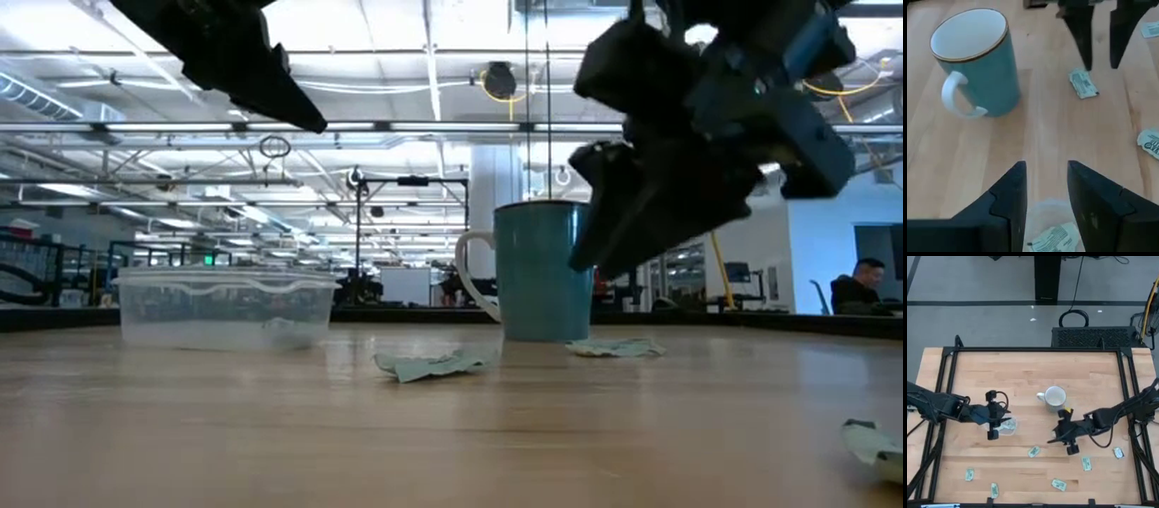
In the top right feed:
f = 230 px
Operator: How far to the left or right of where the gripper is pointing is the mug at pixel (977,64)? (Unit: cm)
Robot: 6.1 centimetres left to line up with the mug at pixel (977,64).
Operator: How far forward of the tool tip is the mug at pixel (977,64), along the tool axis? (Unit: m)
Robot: Roughly 0.154 metres.
